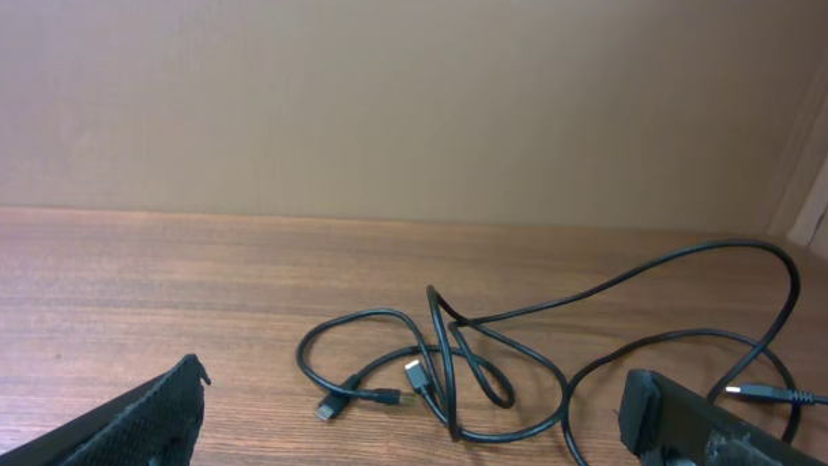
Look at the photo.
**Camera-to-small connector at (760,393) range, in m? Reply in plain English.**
In camera coordinates, the small connector at (760,393) has a depth of 0.341 m.

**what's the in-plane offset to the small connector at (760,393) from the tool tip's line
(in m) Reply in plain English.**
In the plane perpendicular to the gripper's axis, the tool must move to align with the small connector at (760,393) by 0.265 m right and 0.187 m down.

